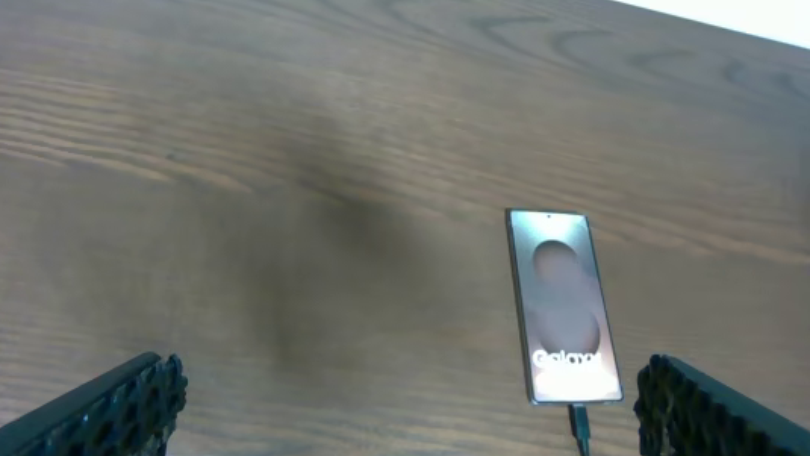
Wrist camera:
I'd like the distance from the camera to the phone seen at (563,317). Answer in millimetres.
401 mm

What's the span of the phone seen at (563,317) along its longest direction? Answer in millimetres.
158 mm

